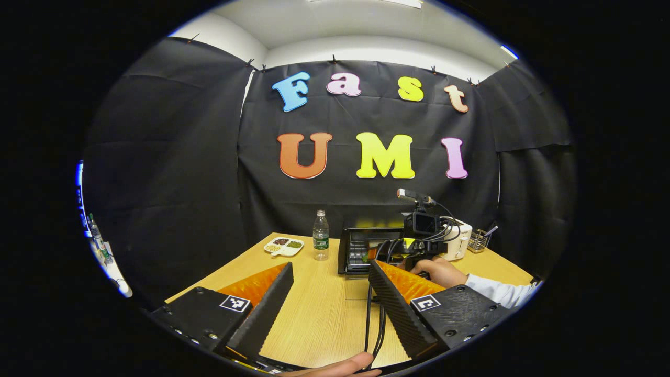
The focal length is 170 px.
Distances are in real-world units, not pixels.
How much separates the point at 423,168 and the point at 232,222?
1131mm

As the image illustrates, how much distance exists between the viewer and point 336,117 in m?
0.876

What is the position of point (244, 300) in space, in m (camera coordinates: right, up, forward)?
(-0.050, -0.070, 0.065)

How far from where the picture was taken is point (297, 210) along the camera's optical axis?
0.893 meters

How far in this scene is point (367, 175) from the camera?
0.876 meters

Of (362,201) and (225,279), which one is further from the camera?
(362,201)

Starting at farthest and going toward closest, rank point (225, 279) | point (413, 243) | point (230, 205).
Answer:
point (230, 205), point (225, 279), point (413, 243)

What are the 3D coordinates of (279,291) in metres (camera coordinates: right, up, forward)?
(-0.039, -0.084, 0.099)

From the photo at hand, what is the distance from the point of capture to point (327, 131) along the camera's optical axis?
0.885 metres

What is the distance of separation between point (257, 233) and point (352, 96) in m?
1.118

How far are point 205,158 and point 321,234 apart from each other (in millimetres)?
695

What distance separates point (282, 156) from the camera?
34.81 inches

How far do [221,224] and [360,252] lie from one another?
0.725 m

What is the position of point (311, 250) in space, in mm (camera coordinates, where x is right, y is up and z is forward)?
(-86, -275, 644)

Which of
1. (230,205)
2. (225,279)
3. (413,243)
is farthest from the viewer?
(230,205)

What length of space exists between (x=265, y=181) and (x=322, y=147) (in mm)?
384

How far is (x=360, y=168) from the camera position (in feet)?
2.872

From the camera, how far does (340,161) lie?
2.886ft

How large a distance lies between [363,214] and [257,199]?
0.604 m

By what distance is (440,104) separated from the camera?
0.791 metres

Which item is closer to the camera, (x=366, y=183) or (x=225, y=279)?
(x=225, y=279)

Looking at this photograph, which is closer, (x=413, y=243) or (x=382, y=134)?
(x=413, y=243)

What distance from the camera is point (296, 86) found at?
0.858 metres
